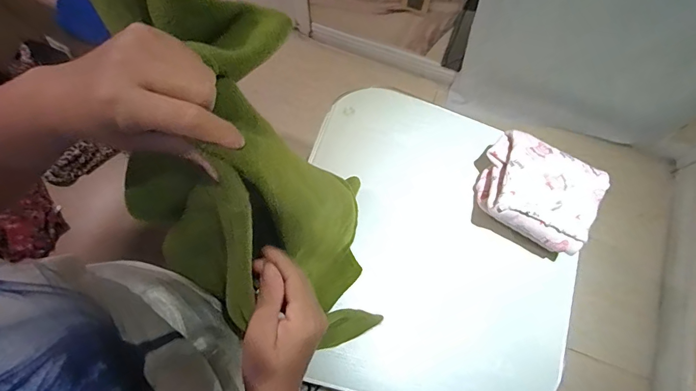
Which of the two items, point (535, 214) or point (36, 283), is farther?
point (535, 214)

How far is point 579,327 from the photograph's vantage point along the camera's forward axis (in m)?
1.297

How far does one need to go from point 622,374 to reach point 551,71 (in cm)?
99.1

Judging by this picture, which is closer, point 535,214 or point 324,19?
point 535,214

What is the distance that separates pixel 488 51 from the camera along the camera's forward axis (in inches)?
49.55

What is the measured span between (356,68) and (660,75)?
0.973 metres

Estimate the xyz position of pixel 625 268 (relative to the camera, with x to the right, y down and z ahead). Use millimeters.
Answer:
(931, 245, 1312)

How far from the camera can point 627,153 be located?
1428 millimetres

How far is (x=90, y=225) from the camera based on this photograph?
845 millimetres

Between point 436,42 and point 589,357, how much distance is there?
1.167 metres

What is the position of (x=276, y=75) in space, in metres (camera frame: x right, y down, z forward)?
(-0.276, -0.465, 1.512)

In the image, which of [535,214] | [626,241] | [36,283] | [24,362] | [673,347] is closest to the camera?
[24,362]

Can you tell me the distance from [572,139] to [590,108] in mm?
155

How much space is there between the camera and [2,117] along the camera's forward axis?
25.3 centimetres

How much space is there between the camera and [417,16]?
4.226 ft

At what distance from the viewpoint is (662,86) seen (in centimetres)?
116.3

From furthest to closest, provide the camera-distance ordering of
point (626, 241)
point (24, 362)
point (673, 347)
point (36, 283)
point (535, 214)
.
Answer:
1. point (626, 241)
2. point (673, 347)
3. point (535, 214)
4. point (36, 283)
5. point (24, 362)

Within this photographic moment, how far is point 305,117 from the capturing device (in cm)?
157.6

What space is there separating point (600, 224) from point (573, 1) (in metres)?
0.739

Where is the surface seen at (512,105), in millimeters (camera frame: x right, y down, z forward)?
(578, -318, 1379)

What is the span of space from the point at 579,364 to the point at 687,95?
0.902 meters

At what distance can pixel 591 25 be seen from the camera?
1.067 meters

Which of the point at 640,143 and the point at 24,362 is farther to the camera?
the point at 640,143
